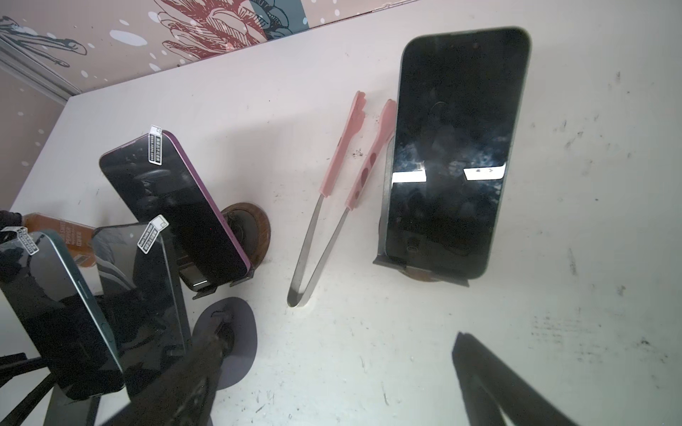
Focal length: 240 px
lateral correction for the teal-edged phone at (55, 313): left
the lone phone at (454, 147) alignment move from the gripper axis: 76 millimetres right, 51 millimetres up
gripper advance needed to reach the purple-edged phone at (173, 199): 135 millimetres
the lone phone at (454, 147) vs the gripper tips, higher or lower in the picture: higher
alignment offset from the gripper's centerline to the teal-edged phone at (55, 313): 243 millimetres left, 80 millimetres down
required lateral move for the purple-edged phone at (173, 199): left
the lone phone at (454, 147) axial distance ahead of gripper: 93 millimetres
